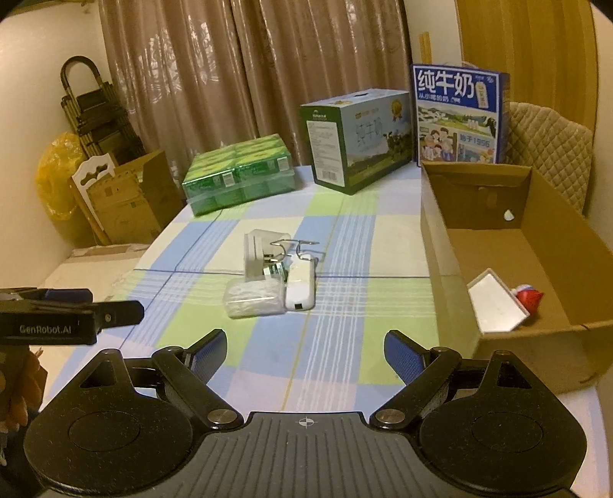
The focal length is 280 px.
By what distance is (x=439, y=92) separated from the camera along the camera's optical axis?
1.692ft

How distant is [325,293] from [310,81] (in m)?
1.381

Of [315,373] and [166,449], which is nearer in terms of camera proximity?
[166,449]

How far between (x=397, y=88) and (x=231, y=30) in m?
0.950

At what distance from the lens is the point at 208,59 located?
1.272 m

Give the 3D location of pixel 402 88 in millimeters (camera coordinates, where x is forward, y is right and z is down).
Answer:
(1232, 507, -923)

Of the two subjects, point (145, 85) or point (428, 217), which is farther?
point (145, 85)

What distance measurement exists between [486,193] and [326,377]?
1.277 ft

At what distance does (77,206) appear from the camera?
1.182m

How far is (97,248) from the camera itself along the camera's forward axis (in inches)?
49.34

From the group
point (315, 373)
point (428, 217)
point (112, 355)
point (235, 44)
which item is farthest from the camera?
point (235, 44)

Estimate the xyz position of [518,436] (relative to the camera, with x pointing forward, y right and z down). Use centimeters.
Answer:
(4.1, 4.6, 3.7)

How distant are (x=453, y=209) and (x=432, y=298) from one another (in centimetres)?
18.0

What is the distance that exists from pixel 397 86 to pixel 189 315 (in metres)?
1.473

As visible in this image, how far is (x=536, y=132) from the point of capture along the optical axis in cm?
51.2

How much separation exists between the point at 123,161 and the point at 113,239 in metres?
0.692

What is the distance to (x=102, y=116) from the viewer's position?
1387 mm

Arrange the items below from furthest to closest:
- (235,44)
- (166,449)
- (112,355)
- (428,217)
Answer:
1. (235,44)
2. (428,217)
3. (112,355)
4. (166,449)

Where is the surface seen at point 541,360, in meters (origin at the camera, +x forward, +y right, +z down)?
(0.168, 0.196, 0.079)

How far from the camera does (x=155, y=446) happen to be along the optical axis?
0.142ft

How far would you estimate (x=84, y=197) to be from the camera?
3.748 ft

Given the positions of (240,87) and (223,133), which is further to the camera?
(223,133)

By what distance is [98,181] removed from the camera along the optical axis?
114.2 centimetres
